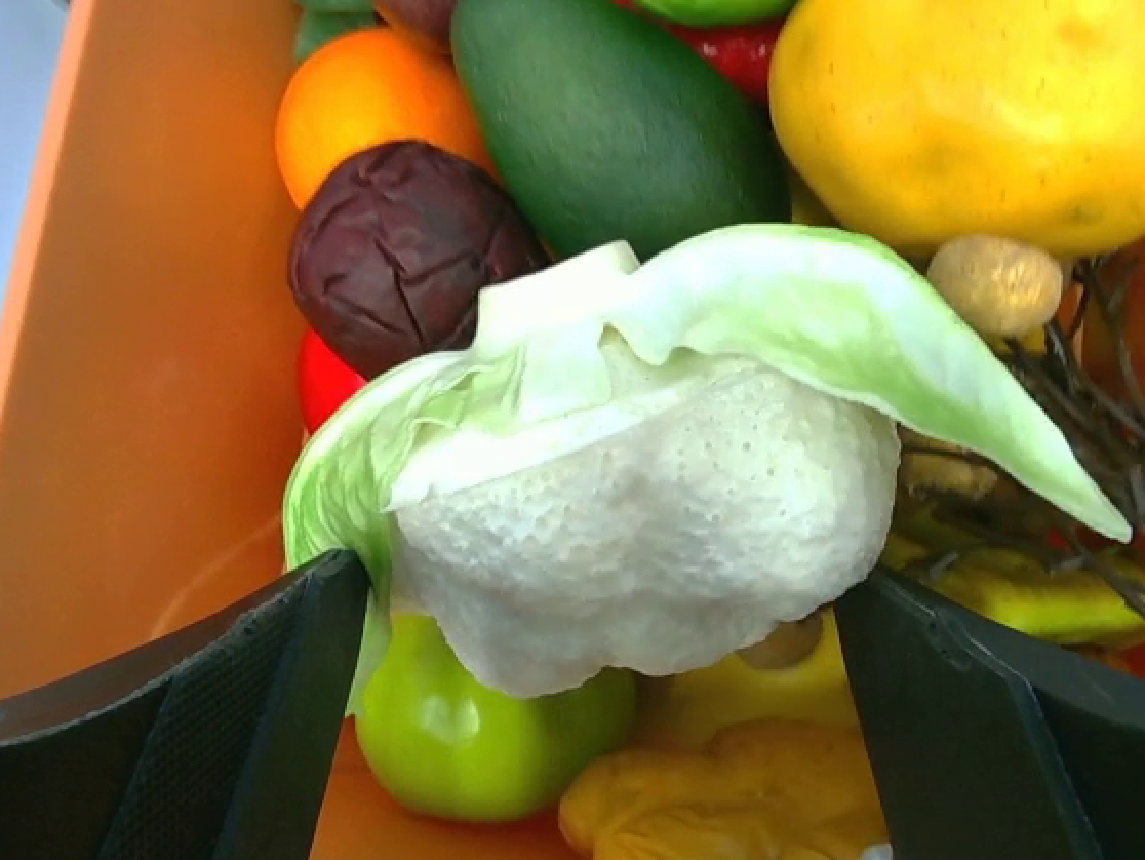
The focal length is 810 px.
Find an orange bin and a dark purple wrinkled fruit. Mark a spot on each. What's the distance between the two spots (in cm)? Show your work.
Orange bin: at (136, 440), depth ≈ 21.8 cm
Dark purple wrinkled fruit: at (409, 226), depth ≈ 18.0 cm
Offset in the image plane ≈ 9.6 cm
Depth offset = 21.8 - 18.0 = 3.8 cm
Total distance = sqrt(offset in the image plane^2 + depth offset^2) = sqrt(9.6^2 + 3.8^2) = 10.3 cm
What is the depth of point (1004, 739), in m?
0.09
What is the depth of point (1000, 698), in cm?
8.8
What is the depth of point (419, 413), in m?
0.13
